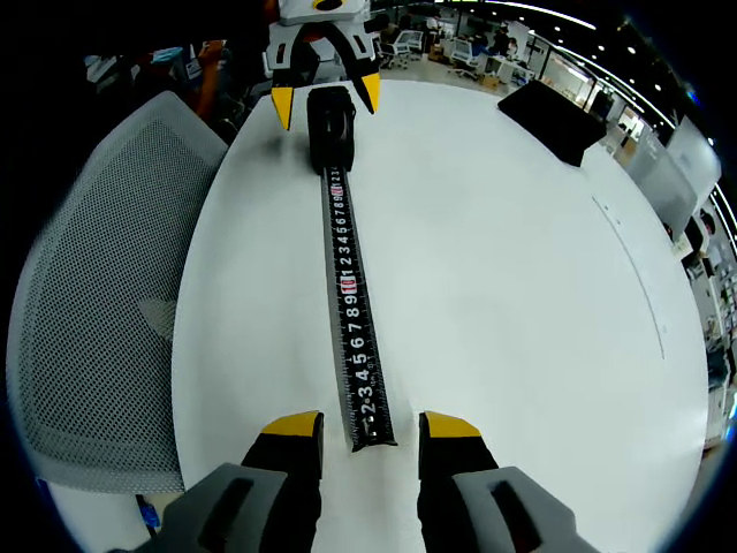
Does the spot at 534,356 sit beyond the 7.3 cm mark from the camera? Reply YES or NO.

YES.

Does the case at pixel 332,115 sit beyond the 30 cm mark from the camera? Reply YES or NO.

NO.

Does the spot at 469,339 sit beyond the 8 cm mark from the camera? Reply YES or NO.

YES.

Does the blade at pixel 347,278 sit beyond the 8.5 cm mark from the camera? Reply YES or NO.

YES.

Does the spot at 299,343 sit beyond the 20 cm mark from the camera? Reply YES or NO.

NO.

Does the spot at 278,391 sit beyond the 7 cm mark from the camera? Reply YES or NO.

YES.

